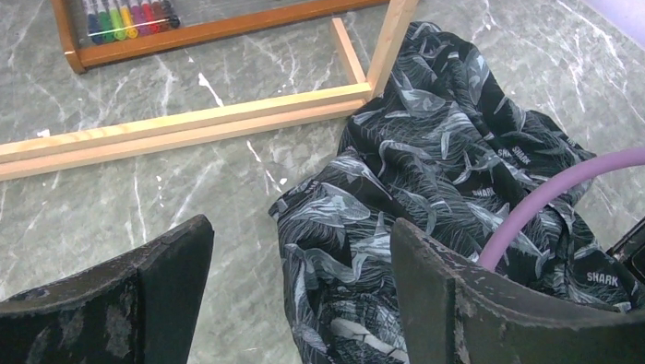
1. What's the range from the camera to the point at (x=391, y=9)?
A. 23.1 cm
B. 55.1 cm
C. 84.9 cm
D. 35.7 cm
D
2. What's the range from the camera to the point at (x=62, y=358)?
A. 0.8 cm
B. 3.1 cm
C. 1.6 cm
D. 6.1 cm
D
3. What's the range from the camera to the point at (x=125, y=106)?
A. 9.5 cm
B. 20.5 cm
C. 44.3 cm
C
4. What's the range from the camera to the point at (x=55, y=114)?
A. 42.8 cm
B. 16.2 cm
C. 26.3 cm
A
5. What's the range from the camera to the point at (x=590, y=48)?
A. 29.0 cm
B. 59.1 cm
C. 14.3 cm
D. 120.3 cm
B
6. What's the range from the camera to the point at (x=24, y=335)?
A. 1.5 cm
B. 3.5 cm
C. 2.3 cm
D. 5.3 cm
D
